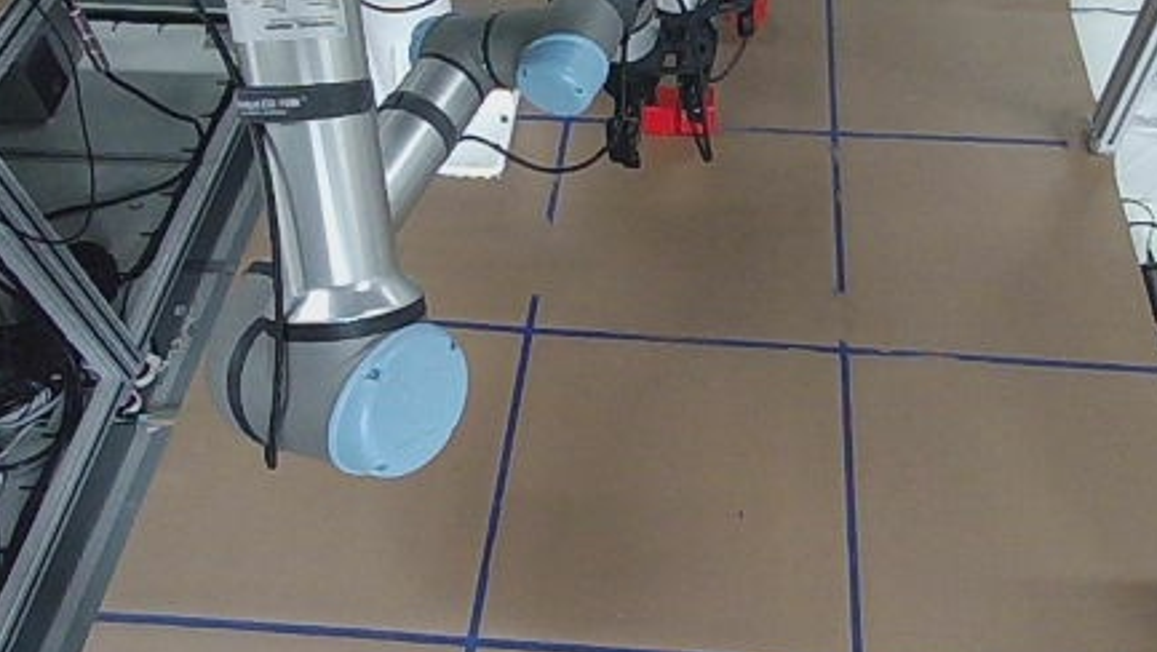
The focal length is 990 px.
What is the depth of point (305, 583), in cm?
106.1
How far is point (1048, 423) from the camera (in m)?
1.18
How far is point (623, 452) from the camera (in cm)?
114.8
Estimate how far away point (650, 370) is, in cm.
122.2
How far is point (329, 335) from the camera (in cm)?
68.3
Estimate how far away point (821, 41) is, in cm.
158.6
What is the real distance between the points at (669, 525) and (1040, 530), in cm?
41.3
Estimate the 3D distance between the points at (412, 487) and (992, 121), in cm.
100.2
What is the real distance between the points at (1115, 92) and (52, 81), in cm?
252.8
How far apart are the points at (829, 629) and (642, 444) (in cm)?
29.6
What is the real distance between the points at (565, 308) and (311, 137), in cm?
63.3
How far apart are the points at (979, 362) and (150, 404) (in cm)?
179.8
